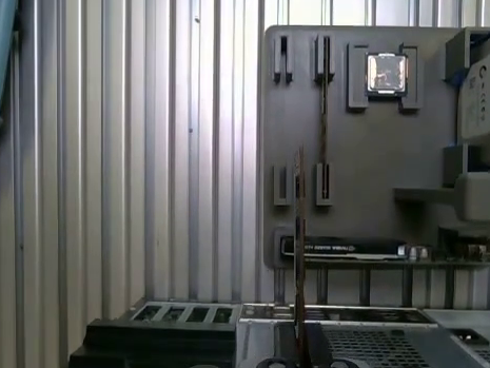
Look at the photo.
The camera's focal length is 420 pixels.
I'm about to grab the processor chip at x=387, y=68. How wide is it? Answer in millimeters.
33 mm.
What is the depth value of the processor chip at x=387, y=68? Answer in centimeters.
35.4 cm.
